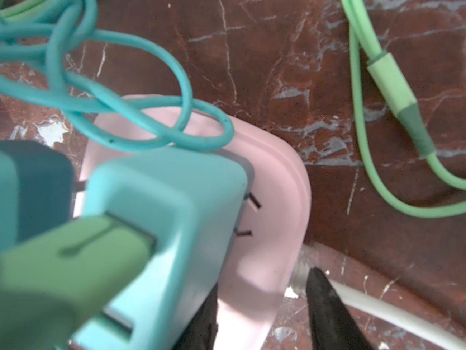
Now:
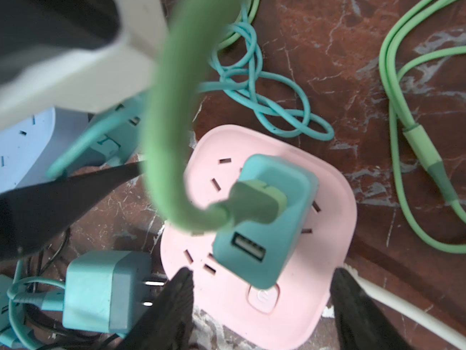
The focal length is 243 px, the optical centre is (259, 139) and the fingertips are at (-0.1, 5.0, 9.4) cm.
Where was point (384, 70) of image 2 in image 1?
out of view
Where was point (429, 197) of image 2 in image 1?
[399, 150]
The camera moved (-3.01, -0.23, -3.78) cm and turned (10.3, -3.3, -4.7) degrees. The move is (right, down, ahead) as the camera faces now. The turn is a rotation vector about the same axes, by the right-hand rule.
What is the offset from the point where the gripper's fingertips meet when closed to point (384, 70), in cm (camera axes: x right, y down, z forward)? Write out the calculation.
Same point in image 1: out of view, so can't triangulate
Depth: about 14.2 cm
Right of the camera: about 7.3 cm
Down from the camera: about -3.8 cm
From the fingertips = (right, down, depth) - fingertips = (7.3, -3.8, 14.2) - (-0.1, 5.0, 9.4) = (7.4, -8.8, 4.8) cm
Between the fingers? no
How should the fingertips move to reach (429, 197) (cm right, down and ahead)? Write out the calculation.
Same point in image 1: (399, 150)
Lens distortion: small, but non-square pixels can throw off triangulation
Depth: about 13.7 cm
Right of the camera: about 9.6 cm
Down from the camera: about 3.1 cm
From the fingertips = (right, down, depth) - fingertips = (9.6, 3.1, 13.7) - (-0.1, 5.0, 9.4) = (9.7, -1.9, 4.3) cm
Between the fingers? no
